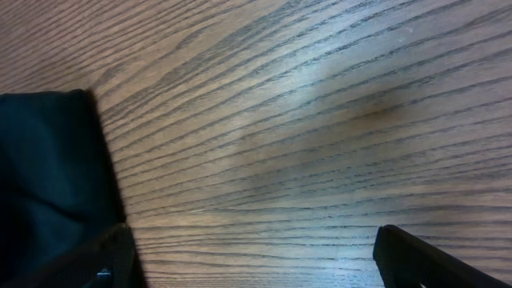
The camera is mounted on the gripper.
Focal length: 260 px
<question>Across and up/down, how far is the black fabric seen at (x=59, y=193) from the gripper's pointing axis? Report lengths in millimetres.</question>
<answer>146 mm left, 43 mm down</answer>
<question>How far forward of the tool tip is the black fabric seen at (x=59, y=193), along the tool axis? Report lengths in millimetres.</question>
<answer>87 mm</answer>
